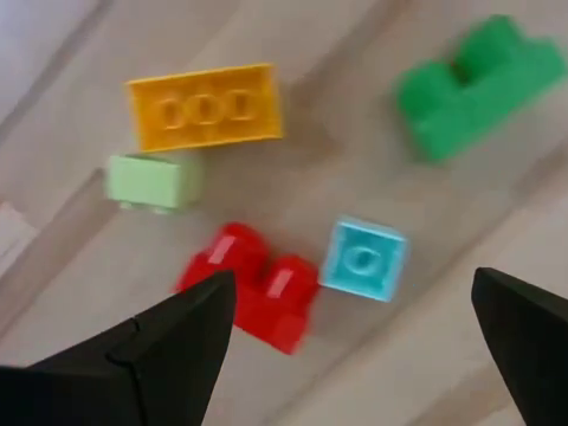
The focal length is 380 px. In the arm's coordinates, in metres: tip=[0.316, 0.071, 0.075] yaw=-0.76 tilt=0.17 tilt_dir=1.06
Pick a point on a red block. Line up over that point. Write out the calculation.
Red block: at (255, 295)
Going straight down, the gripper lands at: (350, 230)
Offset right in the image ≈ -0.043 m
Offset up in the image ≈ -0.029 m
Image right, in the arm's axes = (cos(yaw), sin(yaw)) = (cos(-0.76), sin(-0.76)) = (0.725, -0.689)
Image up, in the arm's axes = (-sin(yaw), cos(yaw)) = (0.689, 0.725)
Move = offset right × image right + offset up × image up = -0.043 × (0.725, -0.689) + (-0.029) × (0.689, 0.725) = (-0.051, 0.009) m
Goal = tip + move = (0.316, 0.071) + (-0.051, 0.009) = (0.265, 0.080) m
Distance to move = √((-0.051)² + 0.009²) = 0.052 m
Lined up to begin with (within 0.02 m)? 0.052 ≥ 0.02, so no
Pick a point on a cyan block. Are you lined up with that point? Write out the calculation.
Cyan block: at (367, 257)
Going straight down, the gripper lands at: (350, 230)
Offset right in the image ≈ 0.008 m
Offset up in the image ≈ -0.013 m
Image right, in the arm's axes = (cos(yaw), sin(yaw)) = (cos(-0.76), sin(-0.76)) = (0.725, -0.689)
Image up, in the arm's axes = (-sin(yaw), cos(yaw)) = (0.689, 0.725)
Move = offset right × image right + offset up × image up = 0.008 × (0.725, -0.689) + (-0.013) × (0.689, 0.725) = (-0.003, -0.015) m
Goal = tip + move = (0.316, 0.071) + (-0.003, -0.015) = (0.313, 0.056) m
Distance to move = √((-0.003)² + (-0.015)²) = 0.015 m
Lined up (within 0.02 m)? 0.015 < 0.02, so yes
